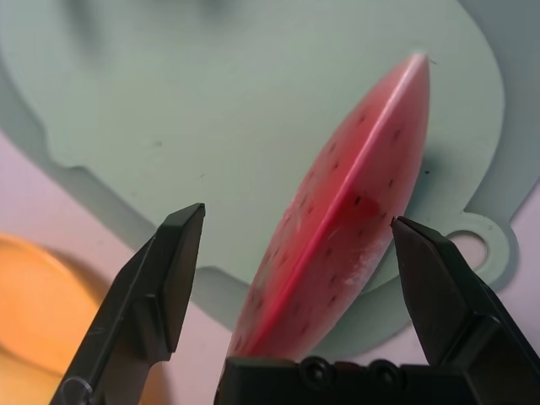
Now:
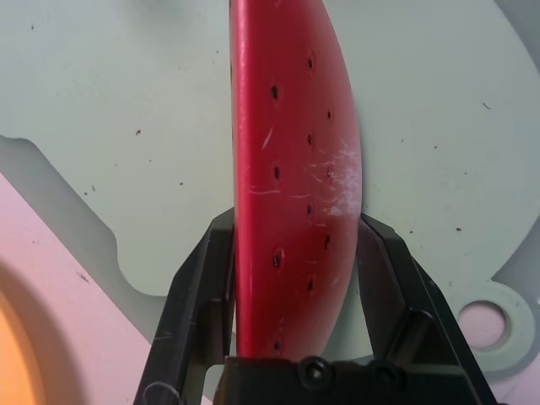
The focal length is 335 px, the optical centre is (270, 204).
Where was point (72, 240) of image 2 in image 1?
[126, 236]
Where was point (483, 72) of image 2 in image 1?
[426, 33]
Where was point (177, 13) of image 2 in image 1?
[171, 41]
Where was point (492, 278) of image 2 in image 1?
[464, 210]
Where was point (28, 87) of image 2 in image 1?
[74, 124]
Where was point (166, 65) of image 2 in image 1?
[171, 84]
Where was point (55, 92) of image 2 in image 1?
[93, 124]
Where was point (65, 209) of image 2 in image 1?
[117, 214]
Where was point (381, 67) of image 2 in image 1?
[339, 48]
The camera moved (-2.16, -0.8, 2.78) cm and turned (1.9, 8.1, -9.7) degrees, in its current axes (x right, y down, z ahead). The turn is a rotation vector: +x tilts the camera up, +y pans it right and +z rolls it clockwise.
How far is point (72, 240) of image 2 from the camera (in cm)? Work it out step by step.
Same point in image 1: (126, 236)
Lens distortion: small
With the camera's turn undone = (126, 236) rotated by (-1.9, -8.1, 9.7) degrees = (61, 219)
Parallax in y = 219 - 240 = -21 px
Pixels from centre = 219 - 204 = 15 px
Depth = (focal length × move down - pixels from centre × move ahead) / parallax = (335 × (-0.8) - 15 × 2.78) / (-21) = (-268 - 41.7) / (-21) = -309.7 / (-21) = 14.7 cm
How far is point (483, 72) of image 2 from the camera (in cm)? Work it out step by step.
Same point in image 1: (426, 33)
Lens distortion: small
With the camera's turn undone = (426, 33) rotated by (-1.9, -8.1, 9.7) degrees = (393, 79)
Parallax in x = 393 - 483 = -90 px
Pixels from centre = 393 - 270 = 123 px
Depth = (focal length × move right - pixels from centre × move ahead) / parallax = (335 × (-2.16) - 123 × 2.78) / (-90) = (-723.6 - 341.94) / (-90) = -1065.54 / (-90) = 11.8 cm
